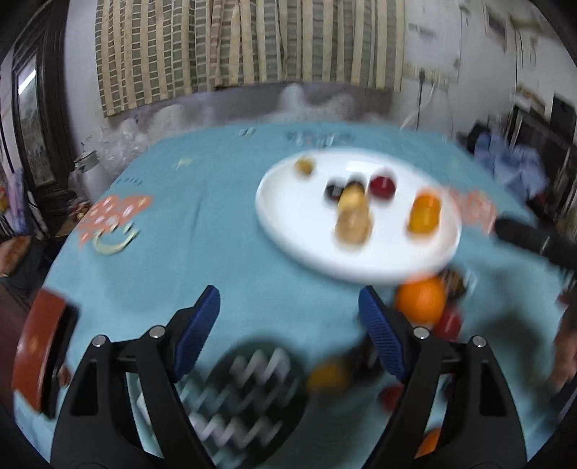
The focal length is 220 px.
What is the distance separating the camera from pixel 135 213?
271 mm

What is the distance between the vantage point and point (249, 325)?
0.165 m

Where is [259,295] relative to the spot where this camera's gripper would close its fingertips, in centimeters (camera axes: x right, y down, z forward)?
(-2.5, 2.3, 5.6)

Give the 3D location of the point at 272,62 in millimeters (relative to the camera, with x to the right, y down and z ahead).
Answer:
(-60, -656, 690)

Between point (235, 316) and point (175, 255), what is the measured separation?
0.101 meters

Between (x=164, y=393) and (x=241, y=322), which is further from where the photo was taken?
(x=241, y=322)

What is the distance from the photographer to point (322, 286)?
0.193 metres

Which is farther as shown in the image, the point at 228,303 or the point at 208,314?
the point at 228,303

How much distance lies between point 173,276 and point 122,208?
0.185 meters

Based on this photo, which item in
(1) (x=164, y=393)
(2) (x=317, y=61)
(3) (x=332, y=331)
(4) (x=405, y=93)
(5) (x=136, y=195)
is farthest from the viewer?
(4) (x=405, y=93)

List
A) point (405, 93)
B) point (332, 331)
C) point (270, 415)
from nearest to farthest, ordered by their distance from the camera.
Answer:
point (270, 415) → point (332, 331) → point (405, 93)

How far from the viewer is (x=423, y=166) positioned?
37.3 cm

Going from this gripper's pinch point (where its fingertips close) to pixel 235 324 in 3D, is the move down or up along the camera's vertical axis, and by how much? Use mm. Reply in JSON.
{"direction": "down", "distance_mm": 43}

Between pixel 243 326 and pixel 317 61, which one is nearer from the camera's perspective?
pixel 243 326

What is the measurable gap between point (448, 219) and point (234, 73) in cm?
85.3

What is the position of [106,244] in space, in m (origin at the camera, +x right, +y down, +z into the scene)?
(-0.239, 0.020, 0.220)

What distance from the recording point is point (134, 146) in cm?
91.9

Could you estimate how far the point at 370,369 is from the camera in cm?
12.4

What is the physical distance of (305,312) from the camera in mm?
175

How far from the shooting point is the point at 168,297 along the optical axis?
179 millimetres

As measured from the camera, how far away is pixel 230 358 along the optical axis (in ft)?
0.472

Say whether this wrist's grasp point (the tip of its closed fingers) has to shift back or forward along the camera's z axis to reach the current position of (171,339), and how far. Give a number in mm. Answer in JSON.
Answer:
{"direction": "back", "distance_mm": 64}

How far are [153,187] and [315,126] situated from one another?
0.410m

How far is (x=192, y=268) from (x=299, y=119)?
0.968 meters

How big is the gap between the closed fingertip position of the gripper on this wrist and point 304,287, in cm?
6.7

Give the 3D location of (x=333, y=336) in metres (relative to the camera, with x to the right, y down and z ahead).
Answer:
(0.036, 0.085, 0.158)

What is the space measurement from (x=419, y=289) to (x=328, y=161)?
25.0 centimetres
